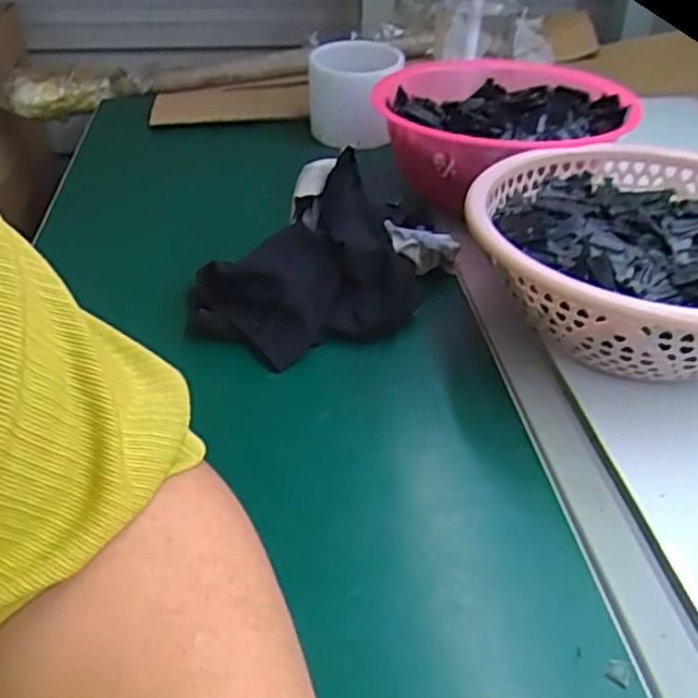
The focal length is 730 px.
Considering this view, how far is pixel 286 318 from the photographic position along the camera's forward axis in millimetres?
426

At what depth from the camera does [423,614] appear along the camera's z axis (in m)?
0.297

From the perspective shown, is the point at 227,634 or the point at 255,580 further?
the point at 255,580

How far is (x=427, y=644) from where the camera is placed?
28.7 cm

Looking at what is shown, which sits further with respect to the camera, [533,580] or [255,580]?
[533,580]

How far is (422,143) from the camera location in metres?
0.495

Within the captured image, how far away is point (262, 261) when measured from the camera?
42.1 centimetres

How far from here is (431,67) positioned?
58.4cm

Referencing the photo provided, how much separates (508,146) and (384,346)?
150 mm

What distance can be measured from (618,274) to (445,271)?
0.133 metres

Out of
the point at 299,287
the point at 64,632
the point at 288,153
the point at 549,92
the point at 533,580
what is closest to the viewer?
the point at 64,632

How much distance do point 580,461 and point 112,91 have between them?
70.1 centimetres

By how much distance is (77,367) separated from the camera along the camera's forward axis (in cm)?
21.8

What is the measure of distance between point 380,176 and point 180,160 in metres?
0.260

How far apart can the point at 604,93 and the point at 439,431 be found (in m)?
0.313

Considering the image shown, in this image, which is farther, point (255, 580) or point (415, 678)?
point (415, 678)

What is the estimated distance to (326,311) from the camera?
0.433 m

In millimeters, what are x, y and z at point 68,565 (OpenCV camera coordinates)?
(-80, 61, 208)

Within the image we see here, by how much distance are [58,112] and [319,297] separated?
0.555 meters

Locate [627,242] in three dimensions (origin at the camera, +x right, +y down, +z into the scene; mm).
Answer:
(154, -59, 404)

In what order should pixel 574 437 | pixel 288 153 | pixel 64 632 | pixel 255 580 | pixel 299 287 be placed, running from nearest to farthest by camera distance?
1. pixel 64 632
2. pixel 255 580
3. pixel 574 437
4. pixel 299 287
5. pixel 288 153

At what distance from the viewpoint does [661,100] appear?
0.724 metres

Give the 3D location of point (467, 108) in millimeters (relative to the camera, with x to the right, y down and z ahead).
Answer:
(89, -179, 545)
